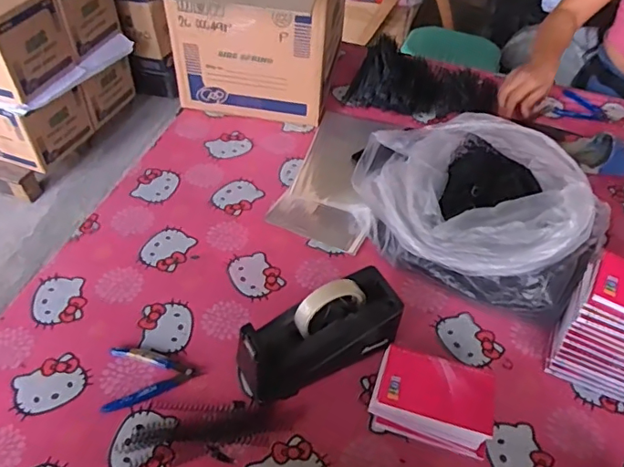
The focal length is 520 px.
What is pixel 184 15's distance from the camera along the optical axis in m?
0.933

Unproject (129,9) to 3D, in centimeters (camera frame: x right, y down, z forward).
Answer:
(-86.5, -105.9, 246.6)

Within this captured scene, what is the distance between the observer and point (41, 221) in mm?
2153

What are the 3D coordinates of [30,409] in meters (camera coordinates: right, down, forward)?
(-0.344, 0.215, 0.638)

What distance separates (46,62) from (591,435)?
2.110m

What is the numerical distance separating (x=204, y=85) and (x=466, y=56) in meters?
1.286

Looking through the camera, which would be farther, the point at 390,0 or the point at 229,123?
the point at 390,0

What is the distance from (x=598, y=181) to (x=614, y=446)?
1.660ft

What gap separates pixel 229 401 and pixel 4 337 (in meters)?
0.321

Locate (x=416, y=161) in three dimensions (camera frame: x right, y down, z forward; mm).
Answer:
(157, -108, 786)

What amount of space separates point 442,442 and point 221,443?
26.3 cm

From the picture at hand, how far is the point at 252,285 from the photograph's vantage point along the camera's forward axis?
77.7 cm

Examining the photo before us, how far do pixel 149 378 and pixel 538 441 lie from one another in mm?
491

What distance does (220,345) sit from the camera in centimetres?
70.4

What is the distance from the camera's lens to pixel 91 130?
2356 millimetres

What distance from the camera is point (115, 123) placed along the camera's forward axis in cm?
253.7

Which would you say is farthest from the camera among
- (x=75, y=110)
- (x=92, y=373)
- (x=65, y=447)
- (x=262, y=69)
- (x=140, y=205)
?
(x=75, y=110)

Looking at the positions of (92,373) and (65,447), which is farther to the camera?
(92,373)

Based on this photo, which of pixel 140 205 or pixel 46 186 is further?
pixel 46 186

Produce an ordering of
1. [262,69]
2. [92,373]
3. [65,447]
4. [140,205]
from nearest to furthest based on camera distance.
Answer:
[65,447]
[92,373]
[140,205]
[262,69]

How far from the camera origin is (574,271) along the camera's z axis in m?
0.692

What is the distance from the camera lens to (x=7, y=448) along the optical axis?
0.605m

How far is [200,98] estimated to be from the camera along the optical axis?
3.422ft
